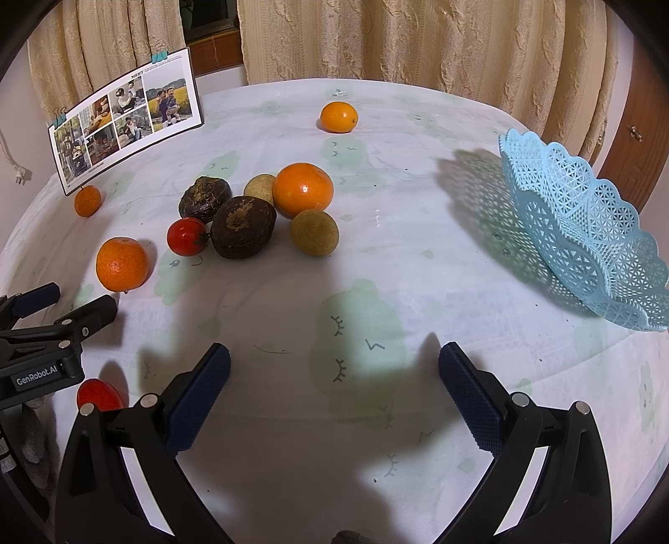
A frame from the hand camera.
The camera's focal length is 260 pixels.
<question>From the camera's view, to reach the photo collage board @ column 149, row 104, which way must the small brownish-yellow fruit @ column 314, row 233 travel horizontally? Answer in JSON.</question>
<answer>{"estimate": "left"}</answer>
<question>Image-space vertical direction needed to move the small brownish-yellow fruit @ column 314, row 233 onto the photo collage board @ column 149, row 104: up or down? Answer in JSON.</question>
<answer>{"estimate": "up"}</answer>
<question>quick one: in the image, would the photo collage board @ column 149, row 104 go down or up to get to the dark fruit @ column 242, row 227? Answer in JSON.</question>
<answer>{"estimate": "down"}</answer>
